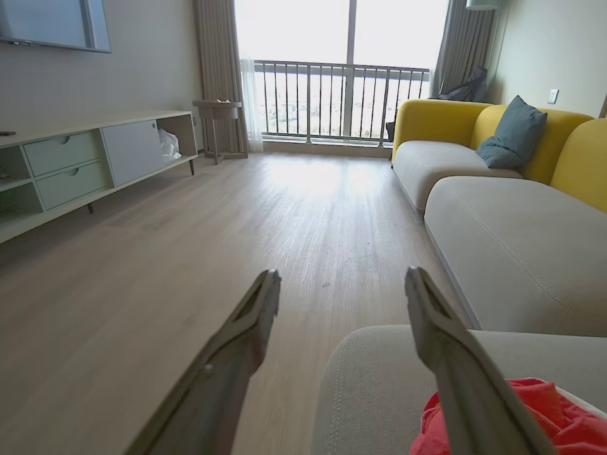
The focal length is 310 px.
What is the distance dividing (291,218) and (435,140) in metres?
1.39

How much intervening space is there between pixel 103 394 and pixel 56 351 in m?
0.26

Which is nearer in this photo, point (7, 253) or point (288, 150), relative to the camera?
point (7, 253)

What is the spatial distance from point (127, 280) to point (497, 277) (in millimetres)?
1284

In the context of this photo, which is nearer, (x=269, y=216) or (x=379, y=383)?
(x=379, y=383)

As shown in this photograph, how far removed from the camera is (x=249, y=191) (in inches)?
87.60

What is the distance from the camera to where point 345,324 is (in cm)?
100.4

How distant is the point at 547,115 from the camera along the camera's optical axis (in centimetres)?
125.6

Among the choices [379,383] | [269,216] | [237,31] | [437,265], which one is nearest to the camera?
[379,383]

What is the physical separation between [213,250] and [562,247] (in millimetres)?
1295

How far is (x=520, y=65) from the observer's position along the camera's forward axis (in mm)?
2067

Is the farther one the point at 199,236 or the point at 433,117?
the point at 433,117

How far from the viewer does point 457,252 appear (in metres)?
1.03

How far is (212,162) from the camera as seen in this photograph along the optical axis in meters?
3.03

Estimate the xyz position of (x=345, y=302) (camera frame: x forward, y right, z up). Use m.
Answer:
(1.101, 0.149, -0.267)

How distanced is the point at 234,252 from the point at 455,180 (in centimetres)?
102.5

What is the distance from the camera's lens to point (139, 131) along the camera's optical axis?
1899 millimetres

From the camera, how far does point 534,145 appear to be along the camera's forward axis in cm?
130.7

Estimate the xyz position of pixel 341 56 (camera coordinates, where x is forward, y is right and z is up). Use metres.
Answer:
(3.054, 0.370, 1.685)

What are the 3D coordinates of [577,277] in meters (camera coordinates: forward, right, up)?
(0.596, 0.579, -0.107)

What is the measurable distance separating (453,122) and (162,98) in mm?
2275

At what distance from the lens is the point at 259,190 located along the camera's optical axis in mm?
2250

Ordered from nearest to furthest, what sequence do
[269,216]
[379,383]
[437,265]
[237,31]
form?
[379,383] < [437,265] < [269,216] < [237,31]
